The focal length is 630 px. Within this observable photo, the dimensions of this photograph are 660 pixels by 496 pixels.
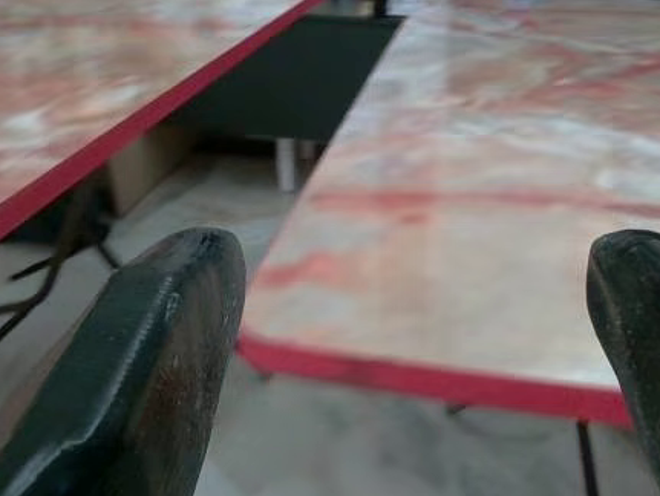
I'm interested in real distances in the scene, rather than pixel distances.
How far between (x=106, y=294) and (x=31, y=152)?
1.223ft

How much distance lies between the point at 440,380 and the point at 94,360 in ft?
0.605

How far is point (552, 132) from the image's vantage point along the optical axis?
1.376 feet

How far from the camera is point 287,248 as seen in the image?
300 millimetres

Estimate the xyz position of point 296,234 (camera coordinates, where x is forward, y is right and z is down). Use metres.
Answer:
(0.311, -0.017, -0.007)

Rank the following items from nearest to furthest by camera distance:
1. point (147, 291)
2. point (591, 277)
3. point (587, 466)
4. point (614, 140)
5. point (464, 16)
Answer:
point (147, 291) → point (591, 277) → point (614, 140) → point (464, 16) → point (587, 466)

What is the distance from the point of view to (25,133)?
0.429 m

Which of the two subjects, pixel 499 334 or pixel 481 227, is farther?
pixel 481 227

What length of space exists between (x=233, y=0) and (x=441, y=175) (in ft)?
1.941

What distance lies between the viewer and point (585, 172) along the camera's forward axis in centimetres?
36.7

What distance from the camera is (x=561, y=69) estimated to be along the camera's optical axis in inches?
21.75

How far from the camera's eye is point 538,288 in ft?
0.884

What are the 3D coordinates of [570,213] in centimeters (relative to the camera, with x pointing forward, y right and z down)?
(32.5, 12.9, -1.8)

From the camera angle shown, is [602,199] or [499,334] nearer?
[499,334]

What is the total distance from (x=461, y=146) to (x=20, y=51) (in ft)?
1.487

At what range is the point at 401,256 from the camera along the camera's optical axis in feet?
0.964

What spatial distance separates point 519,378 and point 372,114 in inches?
11.01

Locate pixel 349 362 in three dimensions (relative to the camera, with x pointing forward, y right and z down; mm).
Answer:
(238, 7, 43)

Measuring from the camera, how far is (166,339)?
0.069m

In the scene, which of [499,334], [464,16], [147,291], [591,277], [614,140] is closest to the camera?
[147,291]

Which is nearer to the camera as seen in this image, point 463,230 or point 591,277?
point 591,277

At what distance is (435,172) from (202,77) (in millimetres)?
289

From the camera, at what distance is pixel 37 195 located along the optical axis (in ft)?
1.234
